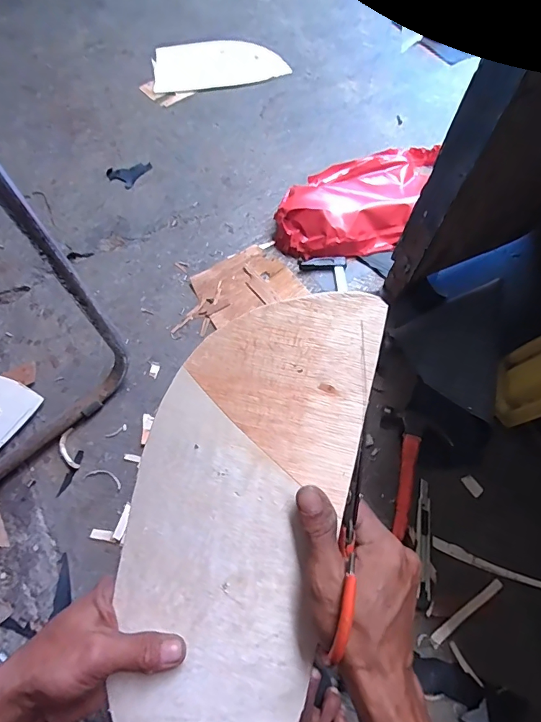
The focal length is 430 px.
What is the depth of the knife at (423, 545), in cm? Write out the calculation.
Edge pixels: (421, 479), (425, 613)
Actual size parallel to the image plane ≈ 17.2 cm
Size in pixels = √((425 - 421)² + (613 - 479)²) = 134 px
Distance = focal length · actual size / size in pixels = 430 · 17.2 / 134 = 55.2 cm
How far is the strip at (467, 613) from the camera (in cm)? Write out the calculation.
Edge pixels: (431, 644), (500, 581)
Actual size parallel to the image plane ≈ 11.4 cm
Size in pixels = √((500 - 431)² + (644 - 581)²) = 93 px
Distance = focal length · actual size / size in pixels = 430 · 11.4 / 93 = 52.7 cm
